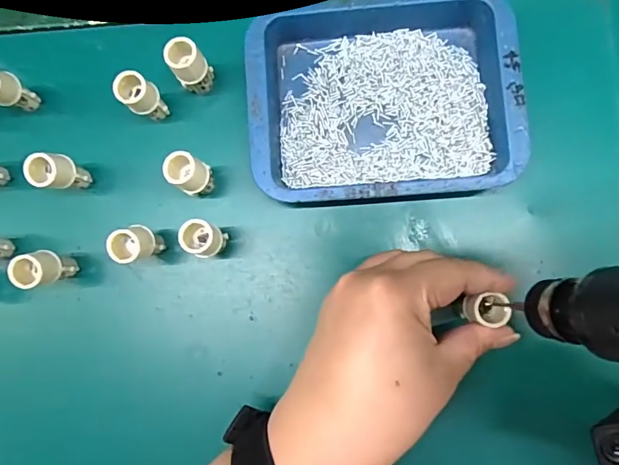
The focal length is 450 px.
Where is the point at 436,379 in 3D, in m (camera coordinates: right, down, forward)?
(0.058, 0.067, 0.206)

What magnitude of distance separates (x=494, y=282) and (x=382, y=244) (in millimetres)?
74

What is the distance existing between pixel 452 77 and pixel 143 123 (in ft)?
0.650

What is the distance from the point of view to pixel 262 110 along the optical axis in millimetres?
266

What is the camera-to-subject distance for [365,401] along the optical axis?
19.5 centimetres

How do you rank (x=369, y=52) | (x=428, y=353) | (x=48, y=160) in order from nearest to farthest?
(x=428, y=353) < (x=48, y=160) < (x=369, y=52)

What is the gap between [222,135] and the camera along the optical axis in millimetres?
296

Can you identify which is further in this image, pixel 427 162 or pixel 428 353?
pixel 427 162

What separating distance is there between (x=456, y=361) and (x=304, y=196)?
119 mm

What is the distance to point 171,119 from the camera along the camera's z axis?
0.961 feet

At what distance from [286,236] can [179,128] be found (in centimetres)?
10.0

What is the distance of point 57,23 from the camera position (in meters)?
0.298

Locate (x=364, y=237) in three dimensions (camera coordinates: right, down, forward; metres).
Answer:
(0.034, 0.003, 0.281)

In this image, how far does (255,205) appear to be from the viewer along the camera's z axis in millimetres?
289

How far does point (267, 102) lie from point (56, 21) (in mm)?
160

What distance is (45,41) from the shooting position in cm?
29.8

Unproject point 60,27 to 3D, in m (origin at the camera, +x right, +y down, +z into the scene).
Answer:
(-0.165, -0.135, 0.297)

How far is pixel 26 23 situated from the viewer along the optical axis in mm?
298

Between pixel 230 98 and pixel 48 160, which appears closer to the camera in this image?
pixel 48 160

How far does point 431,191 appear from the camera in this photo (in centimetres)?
25.5

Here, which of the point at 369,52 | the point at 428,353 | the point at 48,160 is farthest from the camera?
the point at 369,52

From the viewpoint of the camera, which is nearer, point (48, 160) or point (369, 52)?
point (48, 160)

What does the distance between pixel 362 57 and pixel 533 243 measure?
15.5 cm
